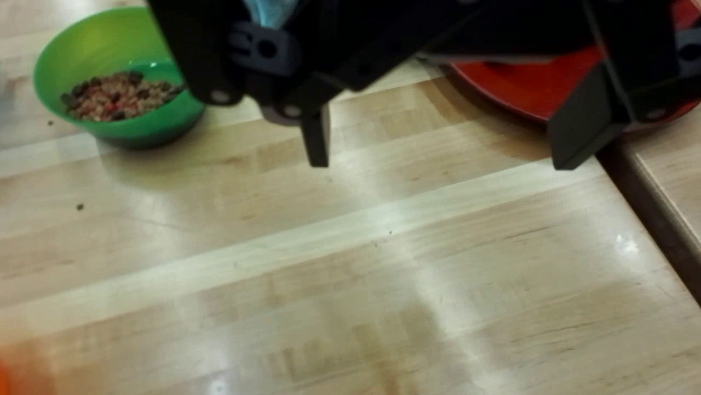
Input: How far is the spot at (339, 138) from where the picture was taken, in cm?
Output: 35.2 cm.
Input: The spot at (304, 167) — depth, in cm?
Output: 33.6 cm.
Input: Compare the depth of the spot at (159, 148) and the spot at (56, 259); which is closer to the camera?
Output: The spot at (56, 259).
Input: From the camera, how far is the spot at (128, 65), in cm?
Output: 37.4 cm.
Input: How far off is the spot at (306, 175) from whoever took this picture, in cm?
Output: 33.2 cm.
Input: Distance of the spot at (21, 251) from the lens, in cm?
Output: 29.8 cm.
